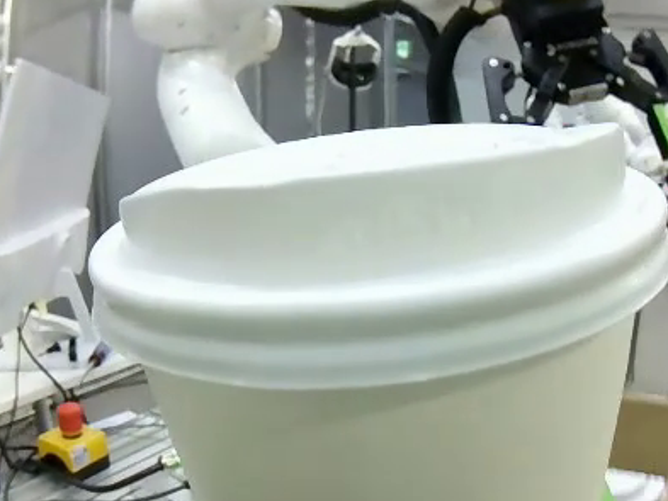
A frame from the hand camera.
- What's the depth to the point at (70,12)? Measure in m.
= 2.750
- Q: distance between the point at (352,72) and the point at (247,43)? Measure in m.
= 1.413
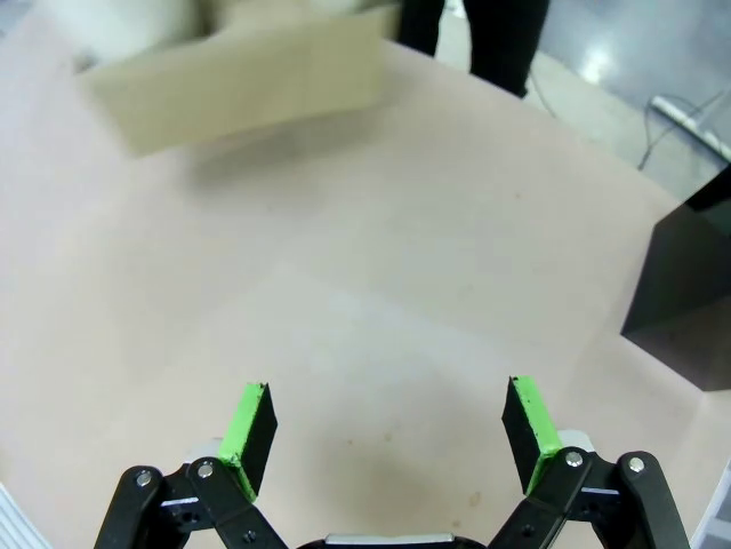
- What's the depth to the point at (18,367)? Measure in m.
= 0.302
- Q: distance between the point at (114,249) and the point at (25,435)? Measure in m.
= 0.211
